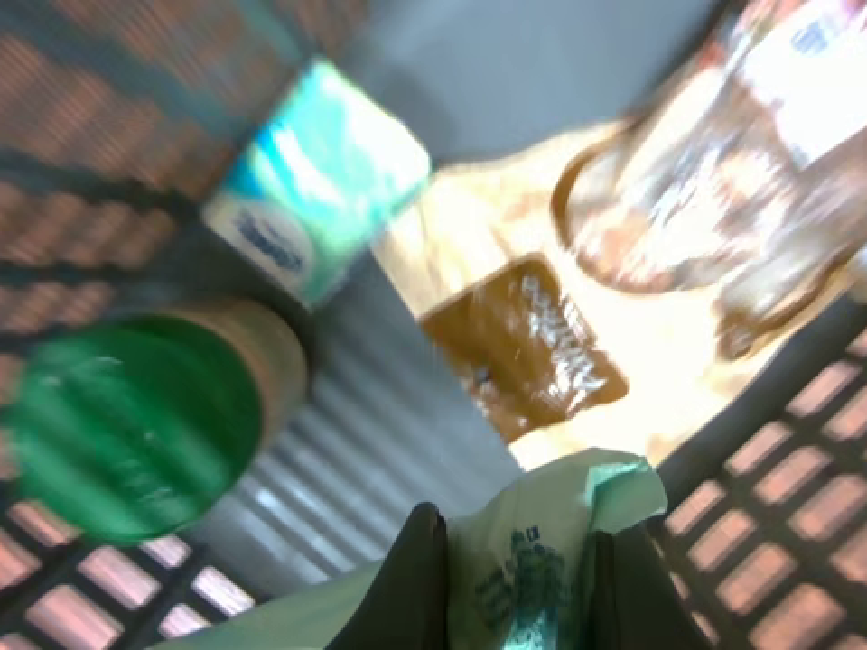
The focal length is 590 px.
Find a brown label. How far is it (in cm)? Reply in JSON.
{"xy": [510, 333], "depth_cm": 24.0}
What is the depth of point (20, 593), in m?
0.182
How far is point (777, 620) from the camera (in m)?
0.182
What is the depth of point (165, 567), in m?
0.226
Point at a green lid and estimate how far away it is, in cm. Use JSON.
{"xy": [132, 416], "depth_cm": 16.5}
